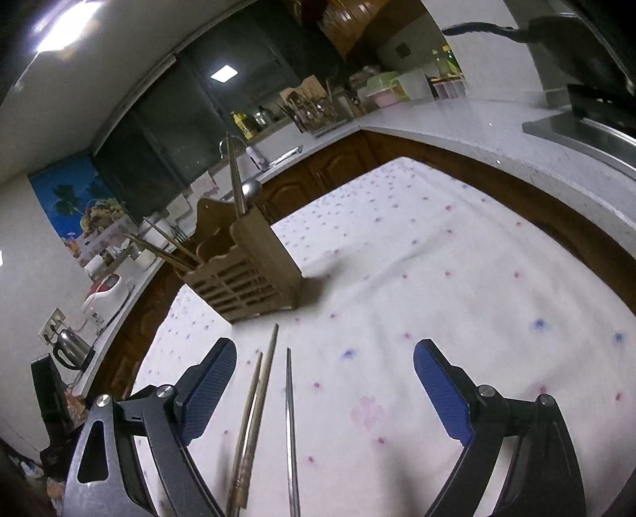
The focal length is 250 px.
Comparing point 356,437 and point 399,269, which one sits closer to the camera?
point 356,437

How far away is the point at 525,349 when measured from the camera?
13.1cm

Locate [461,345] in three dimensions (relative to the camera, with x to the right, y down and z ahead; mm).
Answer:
(112, 59, 170)

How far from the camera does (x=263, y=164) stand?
5.211 feet

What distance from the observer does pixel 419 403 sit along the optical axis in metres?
0.156

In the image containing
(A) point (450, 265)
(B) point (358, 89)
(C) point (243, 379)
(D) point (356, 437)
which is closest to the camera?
(D) point (356, 437)

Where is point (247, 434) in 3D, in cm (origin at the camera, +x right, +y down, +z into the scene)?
(-7.9, 16.8, 20.5)

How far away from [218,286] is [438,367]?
1.014ft

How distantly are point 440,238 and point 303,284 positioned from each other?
19.8 centimetres

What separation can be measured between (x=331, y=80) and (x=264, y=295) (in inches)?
73.97

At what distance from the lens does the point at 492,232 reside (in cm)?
22.6

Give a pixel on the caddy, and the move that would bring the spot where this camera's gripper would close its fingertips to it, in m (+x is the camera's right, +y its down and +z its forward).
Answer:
(243, 275), offset (-0.103, -0.034, 0.170)

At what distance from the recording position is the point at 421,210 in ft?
1.086

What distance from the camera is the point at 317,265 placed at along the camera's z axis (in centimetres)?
37.6

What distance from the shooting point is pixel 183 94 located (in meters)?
1.403

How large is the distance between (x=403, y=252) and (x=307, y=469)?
0.257 m

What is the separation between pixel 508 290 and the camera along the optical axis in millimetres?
173

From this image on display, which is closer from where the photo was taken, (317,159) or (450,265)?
(450,265)
